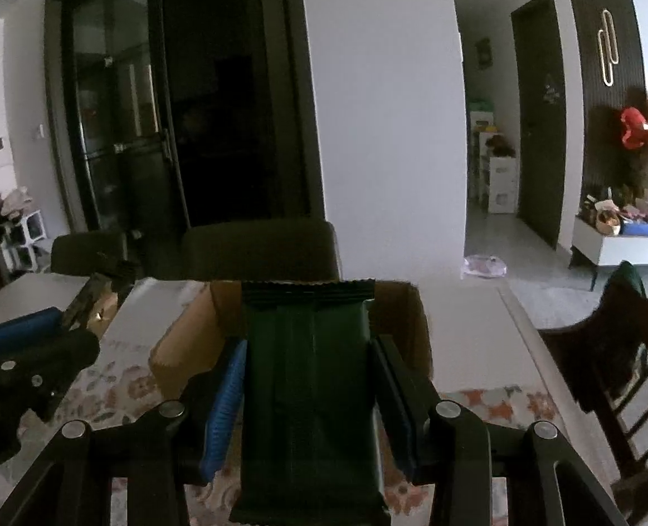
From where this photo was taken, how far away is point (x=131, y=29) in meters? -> Estimated at 1.25 m.
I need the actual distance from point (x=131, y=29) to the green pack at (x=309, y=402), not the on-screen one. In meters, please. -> It's about 1.95 m.
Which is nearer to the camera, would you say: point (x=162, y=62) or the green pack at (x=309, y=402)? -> The nearer one is the green pack at (x=309, y=402).
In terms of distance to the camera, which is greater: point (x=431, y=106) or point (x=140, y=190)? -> Point (x=140, y=190) sits farther back.
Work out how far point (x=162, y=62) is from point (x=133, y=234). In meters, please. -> My estimate is 0.97 m.
